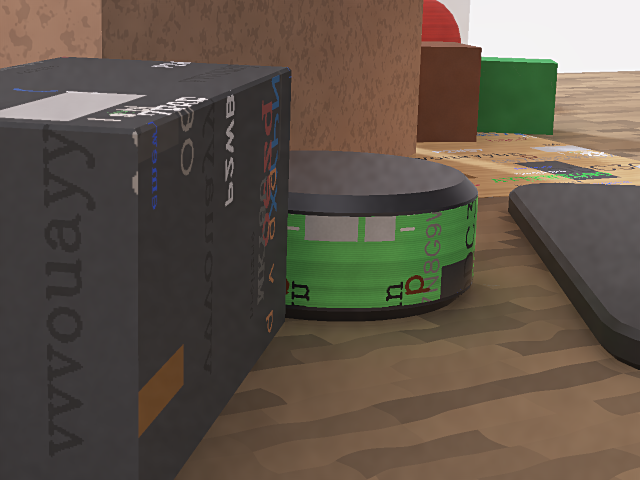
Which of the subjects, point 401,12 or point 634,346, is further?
point 401,12

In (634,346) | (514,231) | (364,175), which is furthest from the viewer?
(514,231)

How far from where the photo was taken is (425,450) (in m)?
0.24

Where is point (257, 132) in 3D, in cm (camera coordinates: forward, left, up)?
(27.5, 1.4, 2.4)

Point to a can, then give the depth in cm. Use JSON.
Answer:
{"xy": [376, 236], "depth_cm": 32.1}

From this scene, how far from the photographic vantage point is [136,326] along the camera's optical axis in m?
0.20

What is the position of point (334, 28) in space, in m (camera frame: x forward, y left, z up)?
(0.502, -0.006, 0.088)

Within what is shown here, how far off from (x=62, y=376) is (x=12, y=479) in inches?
0.85

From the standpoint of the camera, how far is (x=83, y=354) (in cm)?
19.9

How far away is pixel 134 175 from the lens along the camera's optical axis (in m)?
0.19

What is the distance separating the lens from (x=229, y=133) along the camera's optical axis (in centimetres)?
24.9

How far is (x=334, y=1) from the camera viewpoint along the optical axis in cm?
49.8

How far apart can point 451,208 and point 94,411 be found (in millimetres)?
155

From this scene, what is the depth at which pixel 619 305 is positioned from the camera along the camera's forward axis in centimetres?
31.7

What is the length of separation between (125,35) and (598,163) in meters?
0.33

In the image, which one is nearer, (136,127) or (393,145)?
(136,127)

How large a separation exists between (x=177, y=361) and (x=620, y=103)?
0.73 meters

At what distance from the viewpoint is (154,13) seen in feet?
1.20
